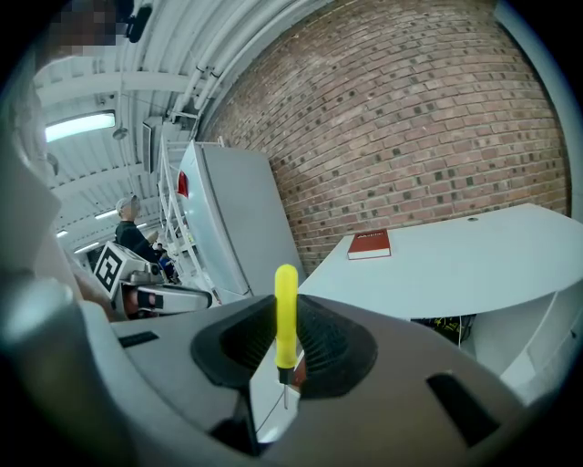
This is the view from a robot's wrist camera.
Give me the range from the camera to the surface at (239,171). (Unit: inches) Reply in plain English.
About 30.5 inches.
Figure out whether the yellow-handled screwdriver at pixel (286,315) or the surface at (269,157) is nearer the camera. Reply in plain English.
Going with the yellow-handled screwdriver at pixel (286,315).
distance the surface at (249,119) and the yellow-handled screwdriver at pixel (286,315)
(Unit: inches) Reply in plain English.
My estimate is 58.6 inches.
Straight-line distance, the surface at (170,177) to the surface at (239,171)? (Unit: inches) Reply in plain English.
That's roughly 25.3 inches.
How long would a straight line from the surface at (326,311) to the surface at (269,157) be? (Unit: inches) Reply in plain English.
I get 46.8 inches.
please estimate depth for the surface at (360,277)
(Unit: inches) Reply in plain English.
I'd say 16.4 inches.
What's the range from the camera to the surface at (315,267)? (Unit: inches) Reply in plain English.
I'd estimate 43.6 inches.
